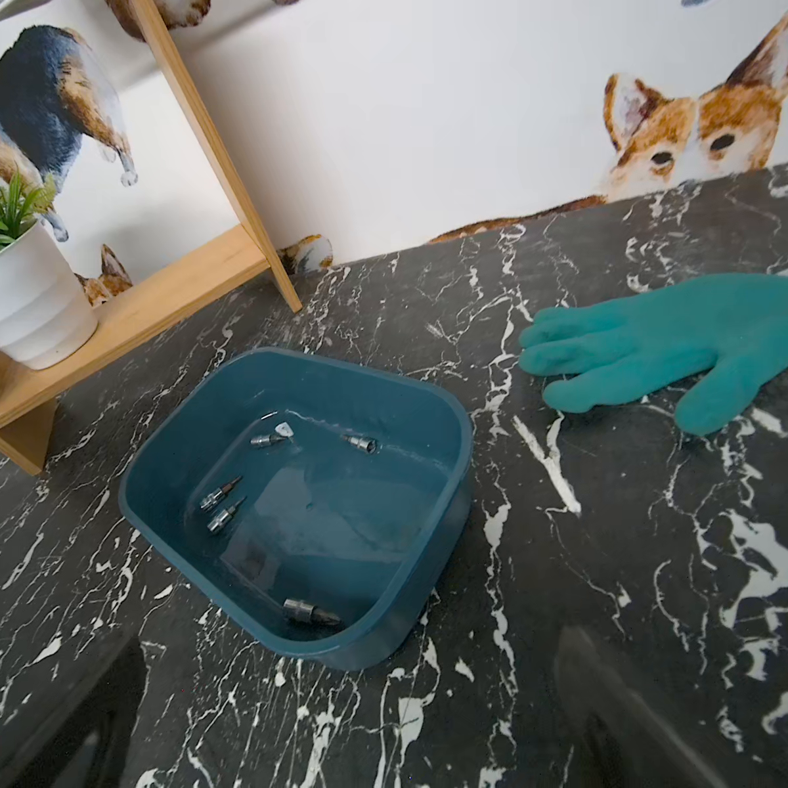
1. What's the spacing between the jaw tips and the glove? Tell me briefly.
Roughly 12.7 inches.
